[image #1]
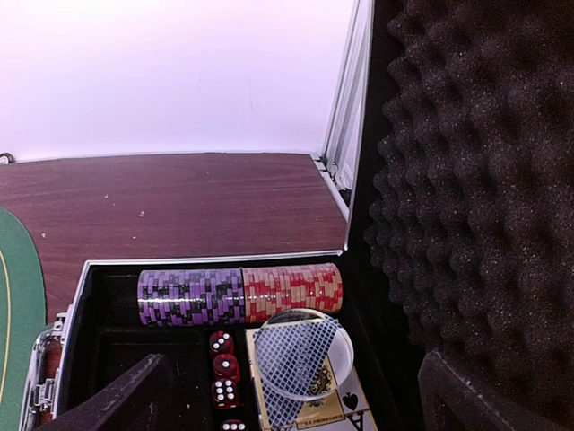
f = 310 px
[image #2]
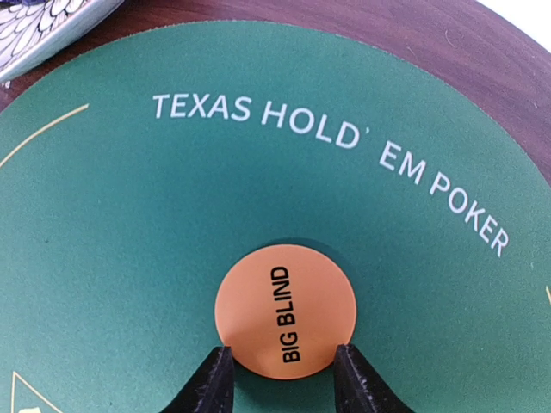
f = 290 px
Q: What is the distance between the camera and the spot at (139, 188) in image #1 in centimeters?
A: 32.7
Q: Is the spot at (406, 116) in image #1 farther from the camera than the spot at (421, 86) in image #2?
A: yes
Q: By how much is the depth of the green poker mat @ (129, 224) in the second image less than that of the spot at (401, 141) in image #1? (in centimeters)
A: 5.2
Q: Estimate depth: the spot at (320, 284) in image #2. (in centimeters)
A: 9.5
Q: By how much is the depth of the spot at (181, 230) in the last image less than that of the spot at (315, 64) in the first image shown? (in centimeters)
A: 28.2
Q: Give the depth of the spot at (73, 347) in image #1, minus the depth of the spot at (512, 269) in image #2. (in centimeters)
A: 4.0
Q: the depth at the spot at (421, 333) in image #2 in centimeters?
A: 9.6
